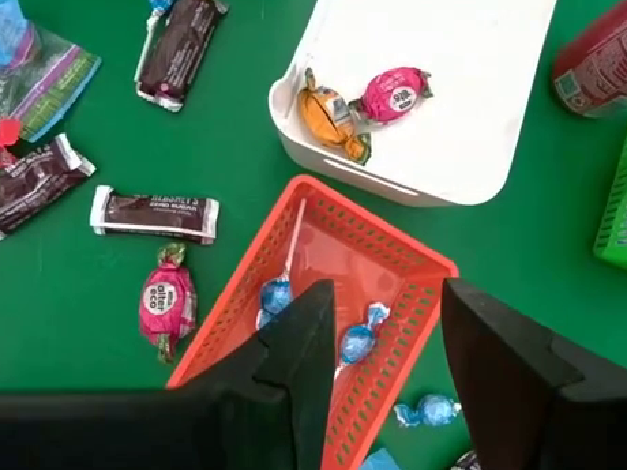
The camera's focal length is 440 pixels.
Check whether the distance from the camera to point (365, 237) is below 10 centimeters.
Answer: No
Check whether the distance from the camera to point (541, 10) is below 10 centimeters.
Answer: No
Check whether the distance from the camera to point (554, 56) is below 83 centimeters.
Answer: Yes
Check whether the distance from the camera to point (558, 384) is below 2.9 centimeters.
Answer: No
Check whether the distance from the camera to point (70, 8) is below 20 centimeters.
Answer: No
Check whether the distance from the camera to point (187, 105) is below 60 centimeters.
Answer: Yes
